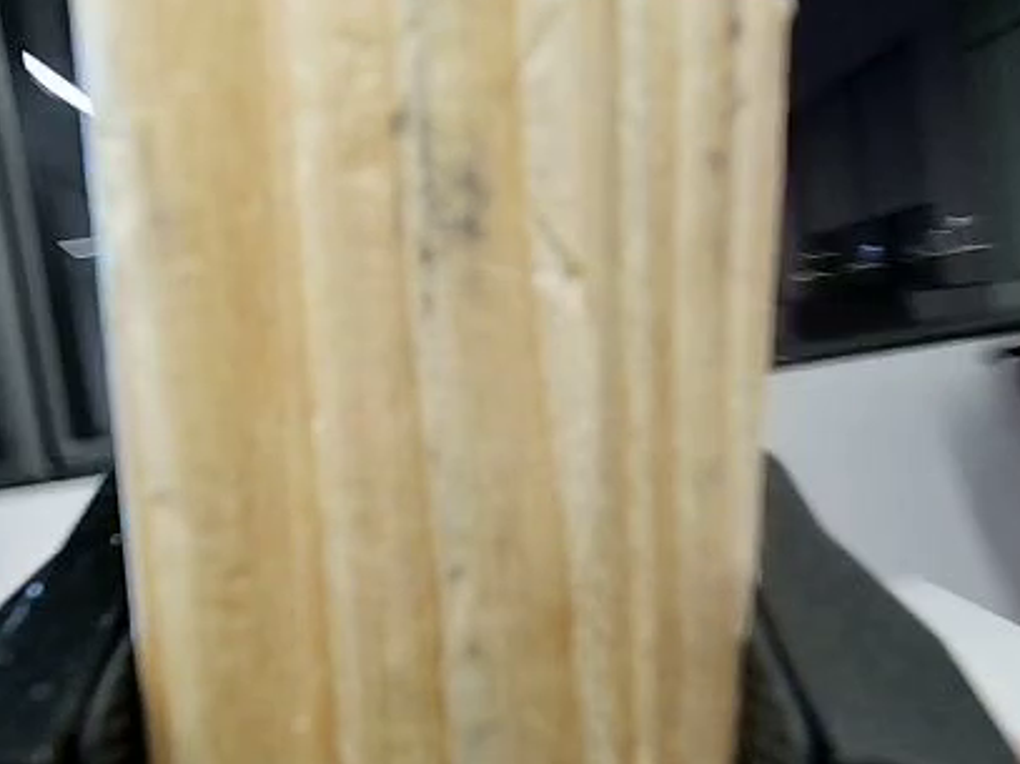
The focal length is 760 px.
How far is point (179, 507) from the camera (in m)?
0.06
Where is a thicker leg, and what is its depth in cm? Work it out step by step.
Position in the image: (439, 359)
Endpoints: (114, 403), (760, 403)
Apparent size = 760 − 114 = 646 px
Physical size ≈ 5.1 cm
Depth = focal length × physical size ÷ apparent size = 760 × 5.1 ÷ 646 = 6.0 cm
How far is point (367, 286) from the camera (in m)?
0.06
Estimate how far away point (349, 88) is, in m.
0.06
